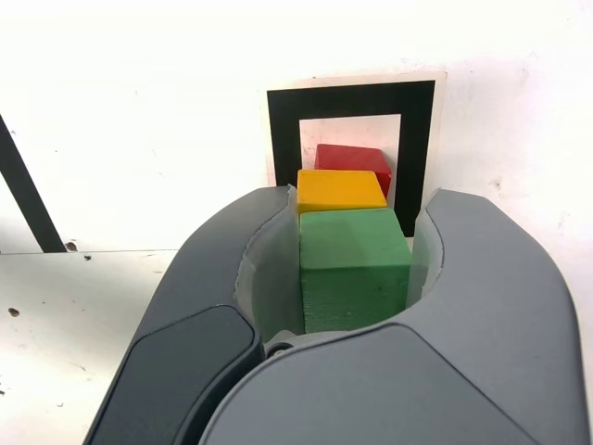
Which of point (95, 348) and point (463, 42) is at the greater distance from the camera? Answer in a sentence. That would be point (95, 348).
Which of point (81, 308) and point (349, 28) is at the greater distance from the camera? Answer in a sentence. That would be point (81, 308).
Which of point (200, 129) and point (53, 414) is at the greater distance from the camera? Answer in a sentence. That would be point (53, 414).
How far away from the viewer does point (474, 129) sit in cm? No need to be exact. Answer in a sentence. I'd estimate 22 cm.
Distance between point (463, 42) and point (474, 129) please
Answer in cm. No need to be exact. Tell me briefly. Somewhere around 5 cm.
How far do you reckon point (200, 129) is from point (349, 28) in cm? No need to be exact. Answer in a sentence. The distance is about 11 cm.
